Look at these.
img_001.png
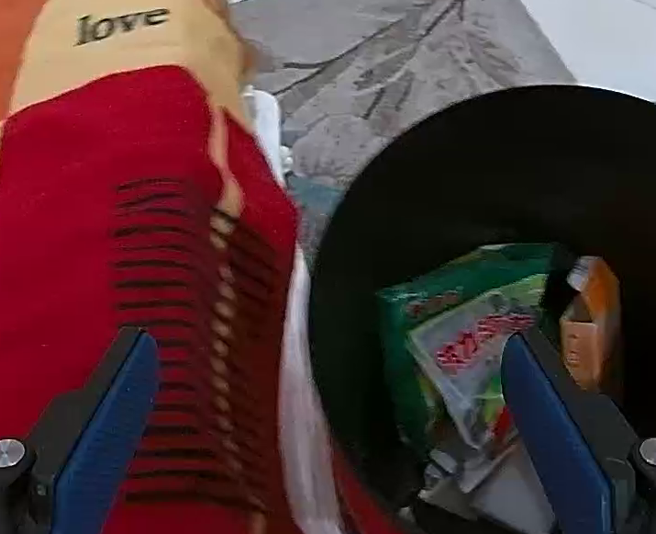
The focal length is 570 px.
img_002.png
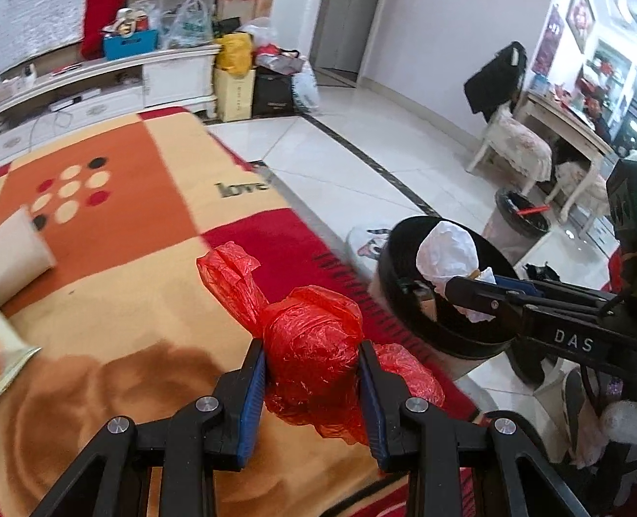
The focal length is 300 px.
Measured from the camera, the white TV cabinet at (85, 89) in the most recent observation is 44in away.
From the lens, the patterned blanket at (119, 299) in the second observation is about 8in away.
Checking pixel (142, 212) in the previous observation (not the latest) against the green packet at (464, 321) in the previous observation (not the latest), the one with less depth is pixel (142, 212) in the previous observation (not the latest).
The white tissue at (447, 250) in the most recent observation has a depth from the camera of 7in.
